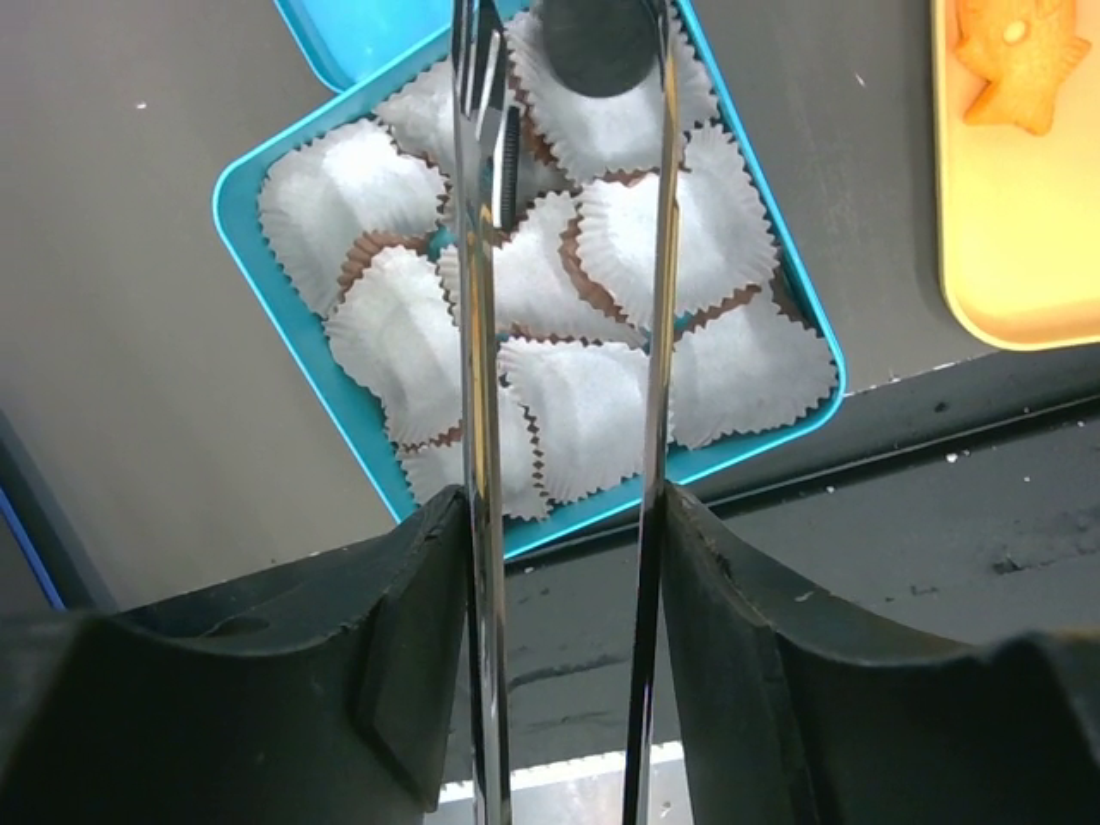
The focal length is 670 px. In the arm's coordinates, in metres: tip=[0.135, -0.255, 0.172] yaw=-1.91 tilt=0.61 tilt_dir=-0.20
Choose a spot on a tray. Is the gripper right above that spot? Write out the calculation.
Tray: at (1018, 193)
Going straight down, the gripper lands at: (599, 376)
Offset right in the picture: about 0.162 m
Offset up in the picture: about 0.071 m
Picture right, in the arm's axes = (cos(yaw), sin(yaw)) = (cos(-1.91), sin(-1.91)) = (-0.333, -0.943)
Picture up, in the arm's axes = (-sin(yaw), cos(yaw)) = (0.943, -0.333)
Move = offset right * picture right + offset up * picture up = 0.162 * (-0.333, -0.943) + 0.071 * (0.943, -0.333) = (0.013, -0.176) m
New position = tip + move = (0.135, -0.255) + (0.013, -0.176) = (0.148, -0.431) m
Length of the move = sqrt(0.013^2 + (-0.176)^2) = 0.176 m
Lined up (within 0.02 m)? 0.176 >= 0.02, so no
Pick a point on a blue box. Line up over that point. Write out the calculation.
Blue box: at (365, 47)
Going straight down, the gripper lands at: (599, 376)
Offset right in the picture: about -0.099 m
Offset up in the picture: about 0.134 m
Picture right, in the arm's axes = (cos(yaw), sin(yaw)) = (cos(-1.91), sin(-1.91)) = (-0.333, -0.943)
Picture up, in the arm's axes = (-sin(yaw), cos(yaw)) = (0.943, -0.333)
Move = offset right * picture right + offset up * picture up = -0.099 * (-0.333, -0.943) + 0.134 * (0.943, -0.333) = (0.159, 0.049) m
New position = tip + move = (0.135, -0.255) + (0.159, 0.049) = (0.294, -0.206) m
Length of the move = sqrt(0.159^2 + 0.049^2) = 0.166 m
Lined up before the move (within 0.02 m)? 0.166 >= 0.02, so no
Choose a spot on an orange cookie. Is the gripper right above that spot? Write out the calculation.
Orange cookie: at (1021, 43)
Going straight down, the gripper lands at: (599, 376)
Offset right in the picture: about 0.148 m
Offset up in the picture: about 0.120 m
Picture right, in the arm's axes = (cos(yaw), sin(yaw)) = (cos(-1.91), sin(-1.91)) = (-0.333, -0.943)
Picture up, in the arm's axes = (-sin(yaw), cos(yaw)) = (0.943, -0.333)
Move = offset right * picture right + offset up * picture up = 0.148 * (-0.333, -0.943) + 0.120 * (0.943, -0.333) = (0.064, -0.180) m
New position = tip + move = (0.135, -0.255) + (0.064, -0.180) = (0.199, -0.435) m
Length of the move = sqrt(0.064^2 + (-0.180)^2) = 0.191 m
Lined up (within 0.02 m)? 0.191 >= 0.02, so no
